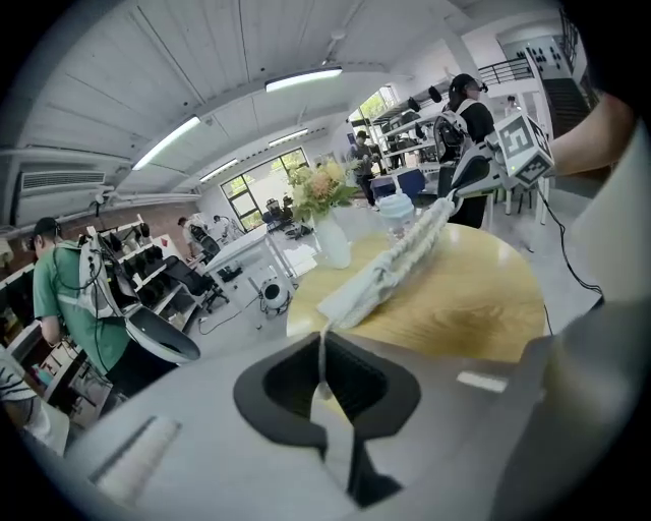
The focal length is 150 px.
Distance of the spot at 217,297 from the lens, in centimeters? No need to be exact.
Looks like 252 cm.
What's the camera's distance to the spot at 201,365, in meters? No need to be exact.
Roughly 1.26 m from the viewpoint.
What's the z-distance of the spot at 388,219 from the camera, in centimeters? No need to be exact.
It's 39 cm away.
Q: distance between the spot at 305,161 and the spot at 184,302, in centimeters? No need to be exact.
Around 550 cm.
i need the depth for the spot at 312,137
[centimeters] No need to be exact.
Maybe 471 cm.
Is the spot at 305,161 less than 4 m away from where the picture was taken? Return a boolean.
False
